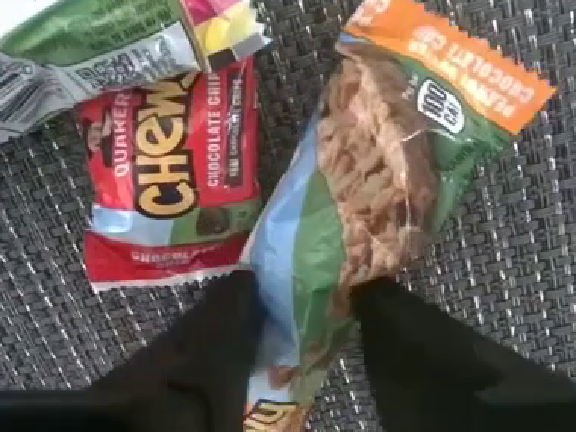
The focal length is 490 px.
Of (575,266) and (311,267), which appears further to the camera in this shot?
(575,266)

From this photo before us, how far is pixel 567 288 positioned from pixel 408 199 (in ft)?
0.20

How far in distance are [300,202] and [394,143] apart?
0.75 inches

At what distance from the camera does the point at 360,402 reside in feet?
0.45

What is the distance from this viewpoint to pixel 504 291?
12.2 centimetres

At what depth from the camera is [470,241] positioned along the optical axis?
118 millimetres

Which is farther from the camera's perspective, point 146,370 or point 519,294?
point 519,294

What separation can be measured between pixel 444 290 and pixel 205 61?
0.265ft

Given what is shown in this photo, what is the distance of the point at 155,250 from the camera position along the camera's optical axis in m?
0.09

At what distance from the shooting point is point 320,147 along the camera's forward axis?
88mm

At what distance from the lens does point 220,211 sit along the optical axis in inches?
3.64

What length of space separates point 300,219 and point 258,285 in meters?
0.01

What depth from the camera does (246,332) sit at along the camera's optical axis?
86mm

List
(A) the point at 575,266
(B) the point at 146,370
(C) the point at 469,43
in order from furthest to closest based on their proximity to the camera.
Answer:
(A) the point at 575,266 > (C) the point at 469,43 > (B) the point at 146,370

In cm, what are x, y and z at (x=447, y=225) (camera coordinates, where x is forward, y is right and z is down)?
(11.7, 3.7, 0.2)

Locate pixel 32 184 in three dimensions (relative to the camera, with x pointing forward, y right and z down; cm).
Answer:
(11.9, -6.4, -0.8)

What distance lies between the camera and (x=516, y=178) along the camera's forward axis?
0.369ft

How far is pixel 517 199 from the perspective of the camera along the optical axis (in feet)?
0.38

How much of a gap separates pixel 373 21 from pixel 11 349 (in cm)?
12.9

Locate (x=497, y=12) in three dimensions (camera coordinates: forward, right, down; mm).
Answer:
(101, 42, -41)

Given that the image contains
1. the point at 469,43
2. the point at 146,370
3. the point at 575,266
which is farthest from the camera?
the point at 575,266

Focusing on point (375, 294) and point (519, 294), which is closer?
point (375, 294)

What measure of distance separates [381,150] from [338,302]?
0.03 metres
